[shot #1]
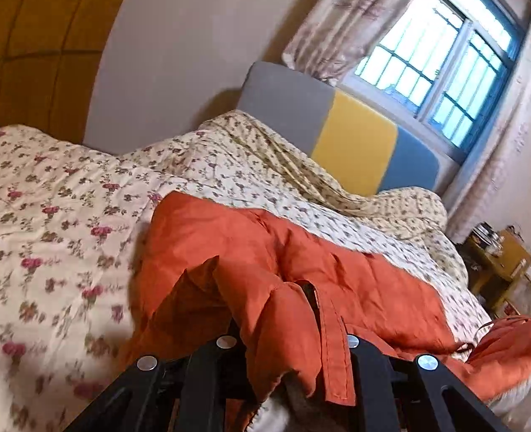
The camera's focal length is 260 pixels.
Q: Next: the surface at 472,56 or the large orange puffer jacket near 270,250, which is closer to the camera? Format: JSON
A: {"result": "large orange puffer jacket near 270,250"}
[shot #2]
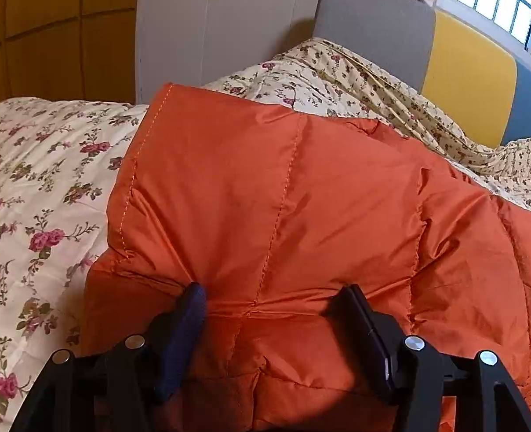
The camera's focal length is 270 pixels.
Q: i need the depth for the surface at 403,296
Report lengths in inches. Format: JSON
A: {"result_in": 4.0}
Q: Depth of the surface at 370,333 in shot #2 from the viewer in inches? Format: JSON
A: {"result_in": 3.0}
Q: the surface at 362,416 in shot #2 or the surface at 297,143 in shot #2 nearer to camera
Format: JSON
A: {"result": "surface at 362,416 in shot #2"}
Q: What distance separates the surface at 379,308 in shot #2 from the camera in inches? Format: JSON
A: {"result_in": 3.9}
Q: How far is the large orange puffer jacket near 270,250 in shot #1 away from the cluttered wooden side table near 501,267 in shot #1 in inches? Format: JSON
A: {"result_in": 81.5}
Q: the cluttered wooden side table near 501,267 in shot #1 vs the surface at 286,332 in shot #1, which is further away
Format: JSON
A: {"result": "cluttered wooden side table near 501,267 in shot #1"}
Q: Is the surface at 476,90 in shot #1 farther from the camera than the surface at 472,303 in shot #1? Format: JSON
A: {"result": true}
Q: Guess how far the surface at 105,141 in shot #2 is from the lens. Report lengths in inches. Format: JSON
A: {"result_in": 9.1}
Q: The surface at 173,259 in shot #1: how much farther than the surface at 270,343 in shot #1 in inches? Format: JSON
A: {"result_in": 6.4}
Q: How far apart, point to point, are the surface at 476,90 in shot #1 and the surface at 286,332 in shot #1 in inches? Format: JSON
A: {"result_in": 89.3}
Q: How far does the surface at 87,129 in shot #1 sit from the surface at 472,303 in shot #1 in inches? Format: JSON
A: {"result_in": 84.8}
